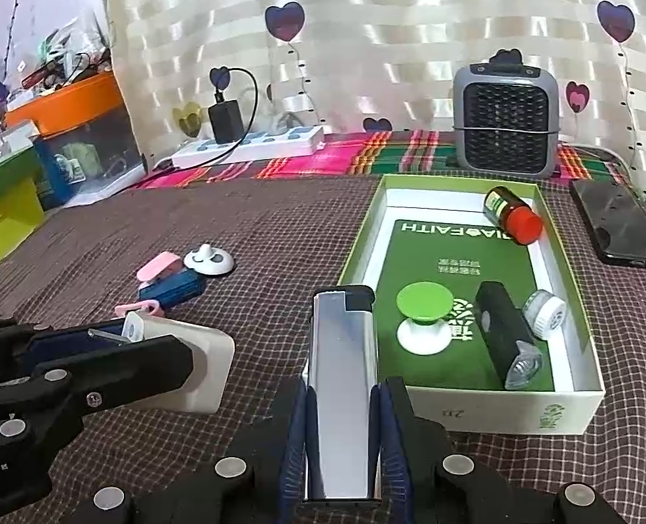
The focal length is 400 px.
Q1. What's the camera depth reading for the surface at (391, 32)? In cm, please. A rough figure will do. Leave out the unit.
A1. 51

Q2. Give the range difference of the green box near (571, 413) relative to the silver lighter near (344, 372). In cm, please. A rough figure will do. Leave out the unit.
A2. 4

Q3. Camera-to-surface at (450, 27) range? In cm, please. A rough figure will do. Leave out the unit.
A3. 48

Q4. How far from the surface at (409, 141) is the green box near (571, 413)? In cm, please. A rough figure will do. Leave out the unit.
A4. 48

